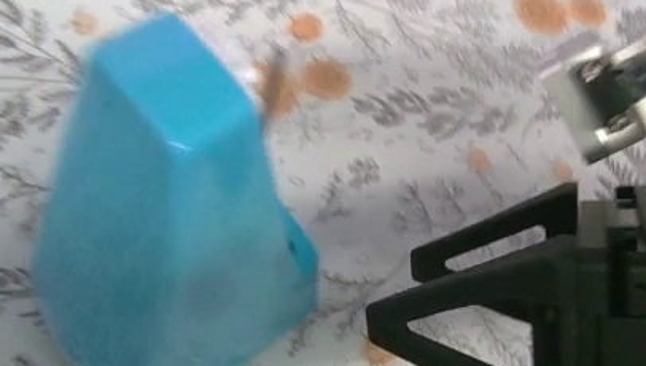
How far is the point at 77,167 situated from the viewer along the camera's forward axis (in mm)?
210

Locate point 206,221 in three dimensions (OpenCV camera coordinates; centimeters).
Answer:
(-3.3, 1.1, 20.0)

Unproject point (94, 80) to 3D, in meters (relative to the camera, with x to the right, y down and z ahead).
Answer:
(-0.057, -0.026, 0.181)

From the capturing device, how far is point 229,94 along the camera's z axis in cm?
17.7

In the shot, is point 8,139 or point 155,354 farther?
point 8,139

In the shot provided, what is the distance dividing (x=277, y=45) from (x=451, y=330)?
19.9 cm

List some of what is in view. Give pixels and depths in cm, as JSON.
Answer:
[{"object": "metronome", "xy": [174, 247], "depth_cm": 20.0}]

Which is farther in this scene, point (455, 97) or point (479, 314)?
point (455, 97)

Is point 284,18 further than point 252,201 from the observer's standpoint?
Yes

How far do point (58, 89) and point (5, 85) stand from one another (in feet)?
0.09

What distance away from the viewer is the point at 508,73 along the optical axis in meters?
0.45

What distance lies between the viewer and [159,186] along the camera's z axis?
18.4 centimetres

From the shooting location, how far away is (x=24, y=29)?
15.81 inches

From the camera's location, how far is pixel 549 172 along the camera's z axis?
424 millimetres

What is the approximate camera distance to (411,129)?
41.9cm

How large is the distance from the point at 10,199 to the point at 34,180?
1.5cm

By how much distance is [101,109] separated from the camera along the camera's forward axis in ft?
0.60

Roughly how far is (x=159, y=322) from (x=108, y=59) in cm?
9.4
